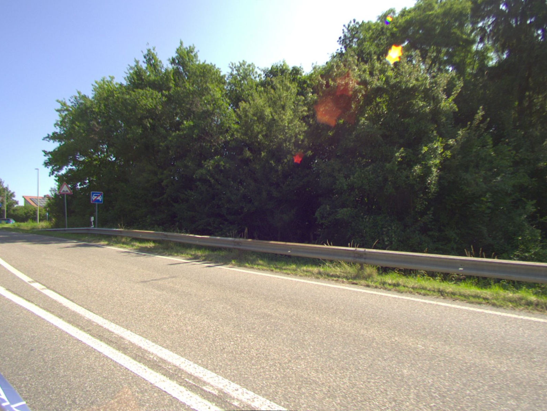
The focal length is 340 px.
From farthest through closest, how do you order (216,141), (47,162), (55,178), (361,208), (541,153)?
1. (55,178)
2. (47,162)
3. (216,141)
4. (541,153)
5. (361,208)

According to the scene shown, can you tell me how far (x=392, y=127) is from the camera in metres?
13.5

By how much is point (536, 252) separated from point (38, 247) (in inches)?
701

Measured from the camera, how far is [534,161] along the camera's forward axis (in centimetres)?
1432

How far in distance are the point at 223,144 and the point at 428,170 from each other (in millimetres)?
11567

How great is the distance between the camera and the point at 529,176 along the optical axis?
13.3 m

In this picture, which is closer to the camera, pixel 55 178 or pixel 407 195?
pixel 407 195

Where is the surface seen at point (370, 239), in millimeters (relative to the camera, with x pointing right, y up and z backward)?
(3428, -1154, -12195)

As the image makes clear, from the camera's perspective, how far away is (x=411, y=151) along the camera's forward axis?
1245 cm

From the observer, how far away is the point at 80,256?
11.1m

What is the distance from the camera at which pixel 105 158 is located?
104ft

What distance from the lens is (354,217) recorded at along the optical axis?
12650 mm

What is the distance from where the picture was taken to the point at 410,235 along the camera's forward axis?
38.0 ft

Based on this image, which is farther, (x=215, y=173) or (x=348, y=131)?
(x=215, y=173)

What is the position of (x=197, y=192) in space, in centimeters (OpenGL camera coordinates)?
(-407, 66, -1814)

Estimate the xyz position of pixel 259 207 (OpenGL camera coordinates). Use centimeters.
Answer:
(-63, -10, -1550)

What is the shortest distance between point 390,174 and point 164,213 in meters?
13.7

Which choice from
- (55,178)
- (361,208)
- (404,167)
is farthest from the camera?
(55,178)

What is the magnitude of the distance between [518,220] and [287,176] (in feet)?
29.3

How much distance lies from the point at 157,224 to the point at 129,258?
913cm

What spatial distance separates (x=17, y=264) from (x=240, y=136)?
1049cm

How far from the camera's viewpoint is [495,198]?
11.6 metres

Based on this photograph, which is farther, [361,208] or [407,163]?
[361,208]
